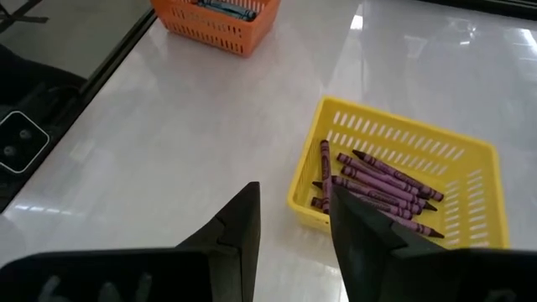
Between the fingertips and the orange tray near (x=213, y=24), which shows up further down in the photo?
the fingertips
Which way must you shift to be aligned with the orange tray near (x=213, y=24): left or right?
left
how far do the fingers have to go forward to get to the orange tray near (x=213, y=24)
~262 mm
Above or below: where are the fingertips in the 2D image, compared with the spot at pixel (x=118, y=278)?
above
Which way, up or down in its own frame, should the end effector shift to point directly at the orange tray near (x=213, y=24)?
up
